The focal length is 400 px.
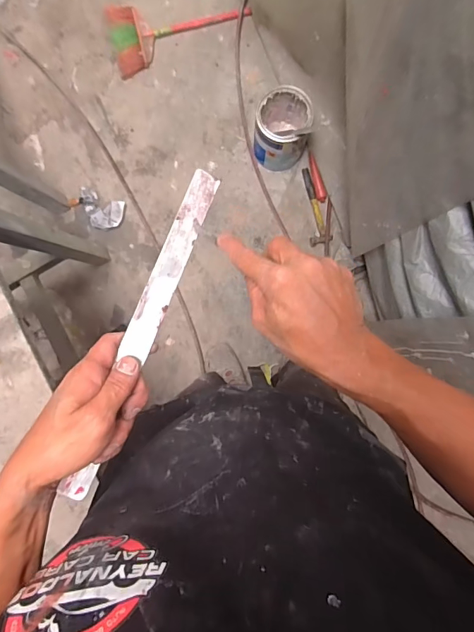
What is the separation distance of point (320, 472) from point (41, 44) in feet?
5.704

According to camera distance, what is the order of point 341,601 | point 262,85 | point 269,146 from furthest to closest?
point 262,85
point 269,146
point 341,601

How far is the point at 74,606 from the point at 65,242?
104.5cm

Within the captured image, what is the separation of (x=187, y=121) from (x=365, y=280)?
2.677ft

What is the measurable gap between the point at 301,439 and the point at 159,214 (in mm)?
1180

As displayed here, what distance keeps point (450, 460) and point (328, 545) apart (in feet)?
0.460

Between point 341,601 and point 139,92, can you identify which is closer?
point 341,601

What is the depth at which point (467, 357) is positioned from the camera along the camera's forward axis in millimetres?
800

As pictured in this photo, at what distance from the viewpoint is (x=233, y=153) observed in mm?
1392

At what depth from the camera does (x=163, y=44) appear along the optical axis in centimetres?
141.1

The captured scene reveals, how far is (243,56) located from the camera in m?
1.414

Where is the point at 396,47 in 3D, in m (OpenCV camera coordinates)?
(0.258, -0.435, 0.654)

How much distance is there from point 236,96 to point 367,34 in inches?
27.94

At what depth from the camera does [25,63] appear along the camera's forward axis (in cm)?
142.0

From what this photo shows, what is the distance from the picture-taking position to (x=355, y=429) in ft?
1.560

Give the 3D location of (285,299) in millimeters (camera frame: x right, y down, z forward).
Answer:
(38, -13, 314)

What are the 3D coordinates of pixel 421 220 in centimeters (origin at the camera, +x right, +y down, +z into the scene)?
(40.0, -20.7, 87.3)

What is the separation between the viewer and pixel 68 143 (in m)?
1.406

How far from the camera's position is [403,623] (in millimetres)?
184

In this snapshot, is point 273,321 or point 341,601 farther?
point 273,321

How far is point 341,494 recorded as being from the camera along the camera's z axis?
0.903 feet

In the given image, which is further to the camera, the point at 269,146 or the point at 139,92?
the point at 139,92

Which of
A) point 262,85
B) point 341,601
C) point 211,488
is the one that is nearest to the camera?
point 341,601
